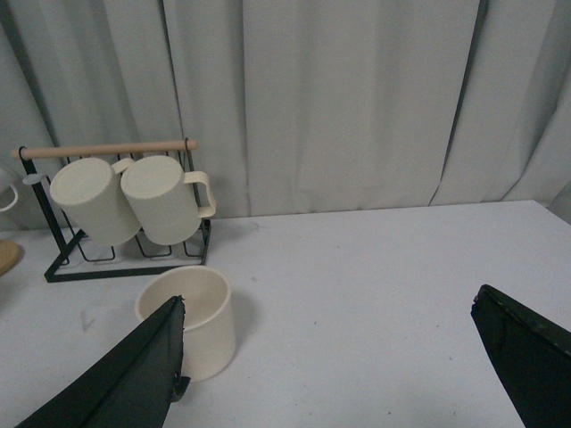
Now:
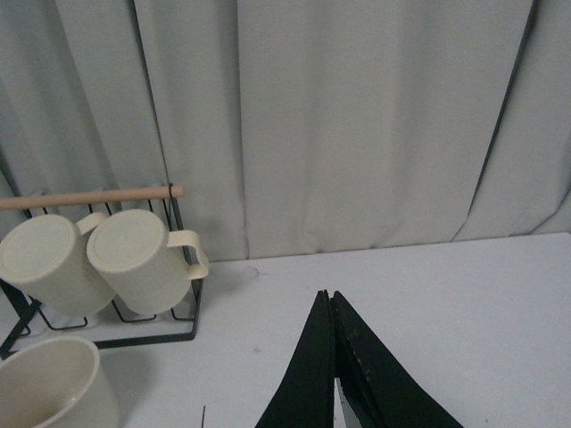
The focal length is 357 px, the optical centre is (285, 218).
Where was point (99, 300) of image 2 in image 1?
[126, 232]
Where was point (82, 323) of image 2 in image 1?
[111, 256]
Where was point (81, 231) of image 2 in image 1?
[115, 171]
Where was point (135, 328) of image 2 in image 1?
[154, 262]
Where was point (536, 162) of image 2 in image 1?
[497, 131]
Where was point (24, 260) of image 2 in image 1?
[72, 190]
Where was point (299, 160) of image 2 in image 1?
[293, 125]
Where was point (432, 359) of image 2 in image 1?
[399, 287]
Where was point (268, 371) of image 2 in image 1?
[263, 293]
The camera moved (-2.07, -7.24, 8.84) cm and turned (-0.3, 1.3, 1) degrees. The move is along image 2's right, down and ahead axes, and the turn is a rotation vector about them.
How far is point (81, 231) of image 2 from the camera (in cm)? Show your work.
In image 1: (115, 171)
Lens distortion: small
Corrected for the turn = (115, 171) rotated by (0.3, -1.3, -1) degrees = (104, 172)
Disparity in y = 172 - 231 = -59 px
Pixels from centre = 172 - 218 = -46 px
Depth = (focal length * move down - pixels from centre * move ahead) / disparity = (357 * (-7.24) - (-46) * 8.84) / (-59) = (-2584.68 - (-406.64)) / (-59) = -2178.04 / (-59) = 36.9 cm
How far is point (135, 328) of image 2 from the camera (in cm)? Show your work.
In image 1: (154, 262)
Lens distortion: small
Corrected for the turn = (154, 262) rotated by (0.3, -1.3, -1) degrees = (146, 263)
Disparity in y = 263 - 328 = -65 px
Pixels from centre = 263 - 218 = 45 px
Depth = (focal length * move down - pixels from centre * move ahead) / disparity = (357 * (-7.24) - 45 * 8.84) / (-65) = (-2584.68 - 397.8) / (-65) = -2982.48 / (-65) = 45.9 cm
